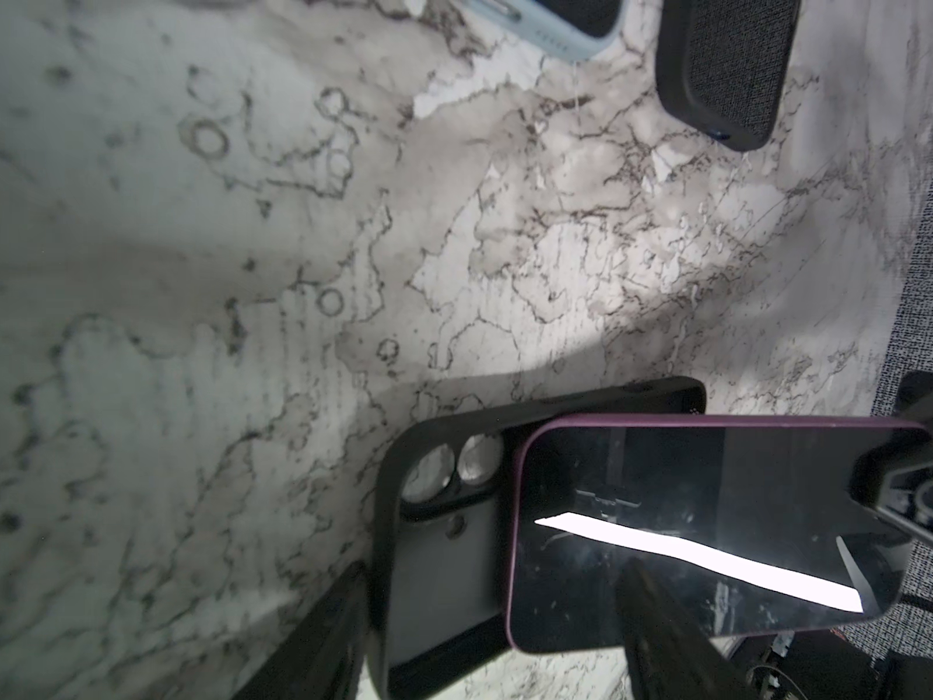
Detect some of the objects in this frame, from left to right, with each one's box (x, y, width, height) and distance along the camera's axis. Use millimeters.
black phone case: [367, 377, 339, 323]; 106 mm
black phone case: [655, 0, 145, 152]; 130 mm

